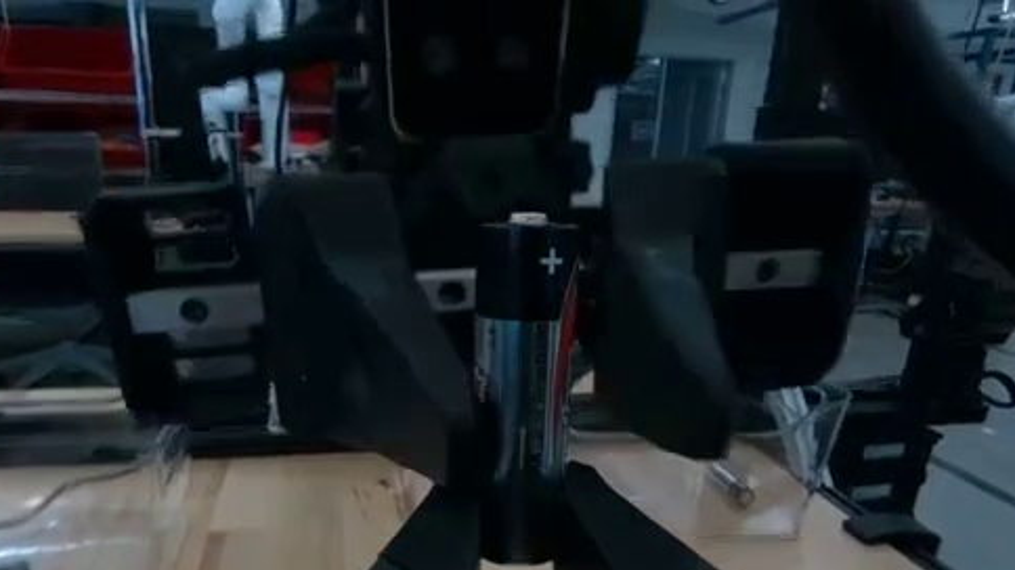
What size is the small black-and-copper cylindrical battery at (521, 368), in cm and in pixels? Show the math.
True span ≈ 4.9 cm
Endpoints: (513, 563), (529, 215)
Apparent span = √((529 - 513)² + (563 - 215)²) = 348 px
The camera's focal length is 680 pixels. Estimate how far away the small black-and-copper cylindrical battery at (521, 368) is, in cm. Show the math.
Depth = focal length · true span / apparent span = 680 · 4.9 / 348 = 9.6 cm
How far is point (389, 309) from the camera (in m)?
0.12
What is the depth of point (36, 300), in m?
3.03
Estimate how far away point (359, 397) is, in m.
0.13
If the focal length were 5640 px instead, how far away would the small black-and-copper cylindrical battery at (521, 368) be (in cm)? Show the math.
Depth = focal length · true span / apparent span = 5640 · 4.9 / 348 = 79.4 cm
